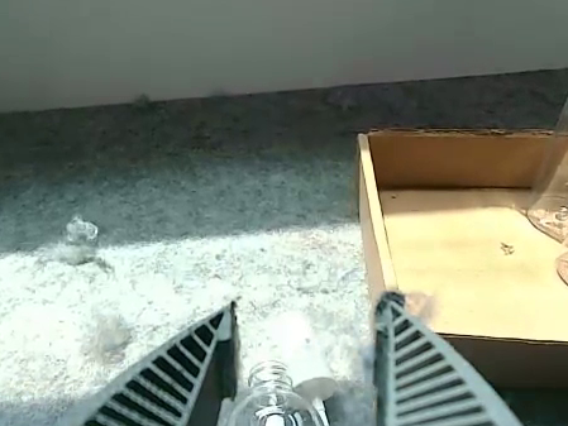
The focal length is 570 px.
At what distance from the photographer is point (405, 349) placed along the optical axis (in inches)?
4.44

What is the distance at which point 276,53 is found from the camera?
0.46 m

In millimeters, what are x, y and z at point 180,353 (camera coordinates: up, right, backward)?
(-29, -21, -115)

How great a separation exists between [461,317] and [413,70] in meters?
0.25

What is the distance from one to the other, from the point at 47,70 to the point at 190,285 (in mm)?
232

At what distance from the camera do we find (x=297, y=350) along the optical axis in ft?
0.92

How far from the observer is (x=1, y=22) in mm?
408

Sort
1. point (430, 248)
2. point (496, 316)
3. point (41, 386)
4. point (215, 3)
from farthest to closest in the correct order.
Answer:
point (215, 3) > point (430, 248) > point (496, 316) > point (41, 386)

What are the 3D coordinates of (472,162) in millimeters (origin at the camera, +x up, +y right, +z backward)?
(31, 117, -365)

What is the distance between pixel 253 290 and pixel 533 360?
5.50 inches

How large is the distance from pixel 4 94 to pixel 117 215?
0.17 m

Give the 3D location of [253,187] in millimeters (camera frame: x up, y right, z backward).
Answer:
(17, -20, -380)

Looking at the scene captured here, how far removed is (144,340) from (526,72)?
394mm

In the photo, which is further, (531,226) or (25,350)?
(531,226)

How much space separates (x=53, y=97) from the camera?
449mm

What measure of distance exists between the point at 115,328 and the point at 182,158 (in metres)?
0.15

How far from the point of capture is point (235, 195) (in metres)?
0.37

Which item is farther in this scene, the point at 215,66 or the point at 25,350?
the point at 215,66

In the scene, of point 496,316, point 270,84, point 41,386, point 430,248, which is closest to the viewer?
point 41,386

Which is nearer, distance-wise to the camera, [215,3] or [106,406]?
[106,406]

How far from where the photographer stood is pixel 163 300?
30.5 cm

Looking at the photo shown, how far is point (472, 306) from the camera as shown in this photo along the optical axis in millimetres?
303

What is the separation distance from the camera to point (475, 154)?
0.36m
